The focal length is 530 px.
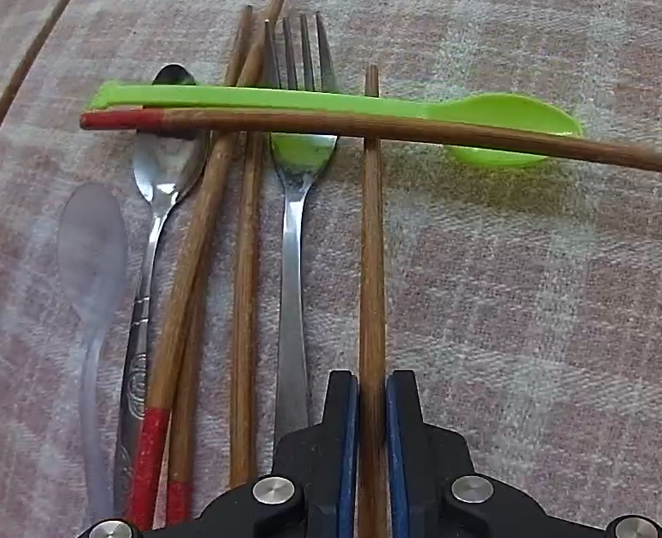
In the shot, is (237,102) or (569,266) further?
(237,102)

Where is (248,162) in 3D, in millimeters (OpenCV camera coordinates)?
(-27, -34, 167)

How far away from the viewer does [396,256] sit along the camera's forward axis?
5.78 inches

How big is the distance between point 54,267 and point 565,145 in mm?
184

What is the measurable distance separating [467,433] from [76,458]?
5.15 inches

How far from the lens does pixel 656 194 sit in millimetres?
127

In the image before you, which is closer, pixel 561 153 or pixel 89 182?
pixel 561 153

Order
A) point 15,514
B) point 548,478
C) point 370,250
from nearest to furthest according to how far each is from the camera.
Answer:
point 548,478
point 370,250
point 15,514

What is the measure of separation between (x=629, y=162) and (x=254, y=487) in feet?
0.399

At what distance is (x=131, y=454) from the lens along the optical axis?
0.155 m

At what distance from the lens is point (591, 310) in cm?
12.6

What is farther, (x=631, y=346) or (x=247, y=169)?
(x=247, y=169)

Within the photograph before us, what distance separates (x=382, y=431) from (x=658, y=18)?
160mm

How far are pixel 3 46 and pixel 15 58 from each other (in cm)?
2.6

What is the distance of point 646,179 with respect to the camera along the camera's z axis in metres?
0.129

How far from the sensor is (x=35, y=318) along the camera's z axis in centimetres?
18.5

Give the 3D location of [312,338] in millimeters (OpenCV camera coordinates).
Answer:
(-5, 20, 148)

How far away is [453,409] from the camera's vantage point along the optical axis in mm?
130

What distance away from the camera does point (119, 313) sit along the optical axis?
17.2 centimetres

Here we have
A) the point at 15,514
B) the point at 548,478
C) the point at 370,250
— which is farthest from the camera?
the point at 15,514

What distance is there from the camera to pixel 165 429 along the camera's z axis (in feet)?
0.486

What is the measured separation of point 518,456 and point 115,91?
0.180 meters

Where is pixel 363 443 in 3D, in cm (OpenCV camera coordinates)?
(0.7, 3.9, 11.5)
